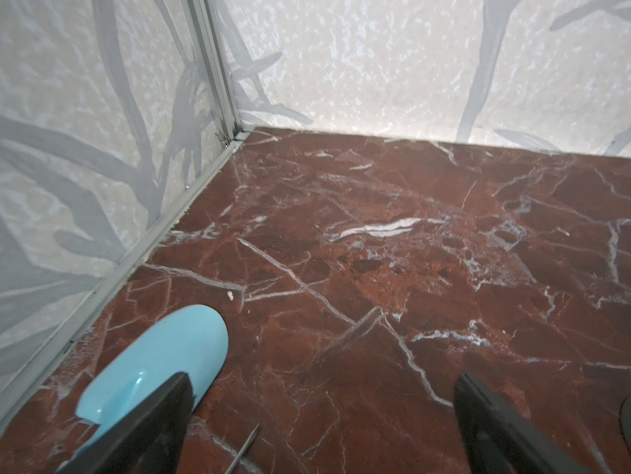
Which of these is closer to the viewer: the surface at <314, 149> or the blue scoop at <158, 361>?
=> The blue scoop at <158, 361>
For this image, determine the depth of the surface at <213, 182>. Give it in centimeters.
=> 33.8 cm
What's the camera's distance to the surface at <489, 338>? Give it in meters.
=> 0.190 m
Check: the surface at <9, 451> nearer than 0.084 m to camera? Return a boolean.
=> False
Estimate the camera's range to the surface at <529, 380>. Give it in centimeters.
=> 17.0 cm
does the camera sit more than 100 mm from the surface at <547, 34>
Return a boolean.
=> True
